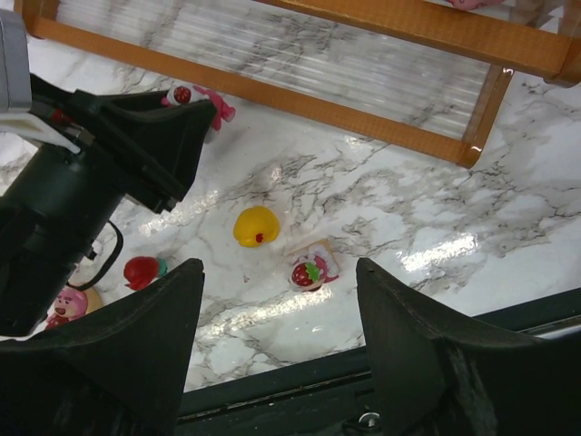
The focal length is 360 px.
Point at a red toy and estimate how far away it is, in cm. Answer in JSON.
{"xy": [142, 270], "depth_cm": 37.1}
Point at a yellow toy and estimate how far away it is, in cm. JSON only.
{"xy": [257, 226], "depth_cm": 33.7}
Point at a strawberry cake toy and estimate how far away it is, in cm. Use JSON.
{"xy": [313, 263], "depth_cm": 32.8}
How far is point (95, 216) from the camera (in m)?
0.224
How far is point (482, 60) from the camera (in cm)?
19.9
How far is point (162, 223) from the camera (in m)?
0.411
